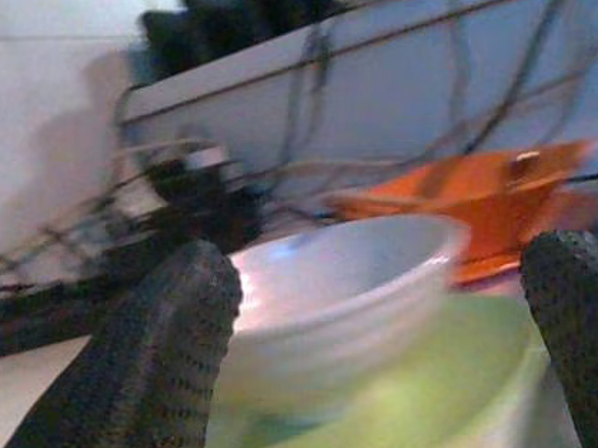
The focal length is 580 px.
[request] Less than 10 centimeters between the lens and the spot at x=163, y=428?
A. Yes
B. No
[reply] A. Yes
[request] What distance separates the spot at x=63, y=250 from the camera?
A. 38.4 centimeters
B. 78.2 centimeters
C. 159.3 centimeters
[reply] B. 78.2 centimeters
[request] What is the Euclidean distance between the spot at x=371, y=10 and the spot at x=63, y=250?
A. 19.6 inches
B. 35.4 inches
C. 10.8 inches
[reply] A. 19.6 inches
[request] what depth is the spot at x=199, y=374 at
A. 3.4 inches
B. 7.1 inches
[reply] A. 3.4 inches
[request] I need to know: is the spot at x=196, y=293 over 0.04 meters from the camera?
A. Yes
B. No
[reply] A. Yes
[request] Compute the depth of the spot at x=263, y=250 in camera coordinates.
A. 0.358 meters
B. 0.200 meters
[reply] A. 0.358 meters
